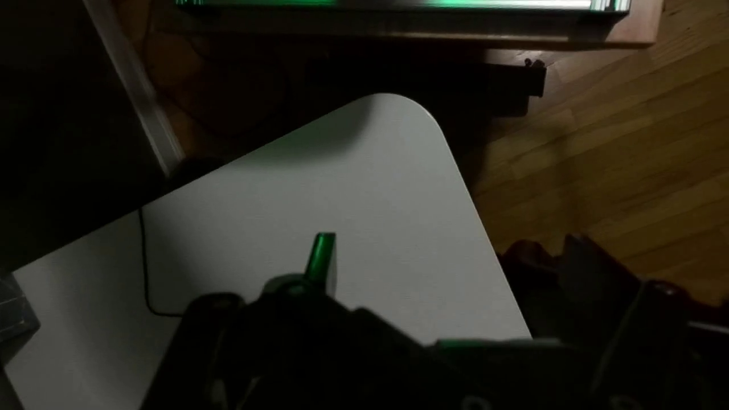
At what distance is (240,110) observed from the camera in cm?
136.6

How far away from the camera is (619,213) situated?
1.16 metres

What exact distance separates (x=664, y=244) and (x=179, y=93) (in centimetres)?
154.4

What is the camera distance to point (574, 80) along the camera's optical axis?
3.721 feet

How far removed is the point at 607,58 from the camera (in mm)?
1112

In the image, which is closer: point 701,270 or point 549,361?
point 549,361

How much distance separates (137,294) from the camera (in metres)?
0.62

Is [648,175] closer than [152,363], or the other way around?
[152,363]

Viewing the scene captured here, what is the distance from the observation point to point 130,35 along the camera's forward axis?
141.1cm

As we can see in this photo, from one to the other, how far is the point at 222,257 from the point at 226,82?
3.107ft

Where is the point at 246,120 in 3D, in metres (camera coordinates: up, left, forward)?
(0.282, 0.395, 1.365)

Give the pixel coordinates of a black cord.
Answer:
(146, 267)

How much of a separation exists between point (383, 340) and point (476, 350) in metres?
0.02

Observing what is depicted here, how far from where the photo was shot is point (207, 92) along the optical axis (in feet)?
4.54

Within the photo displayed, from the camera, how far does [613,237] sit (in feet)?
3.83

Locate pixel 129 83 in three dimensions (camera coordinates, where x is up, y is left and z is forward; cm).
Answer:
(39.1, 75.2, 132.5)

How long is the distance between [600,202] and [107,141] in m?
1.39

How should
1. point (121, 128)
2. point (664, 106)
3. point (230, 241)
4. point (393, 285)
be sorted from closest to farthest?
1. point (393, 285)
2. point (230, 241)
3. point (664, 106)
4. point (121, 128)
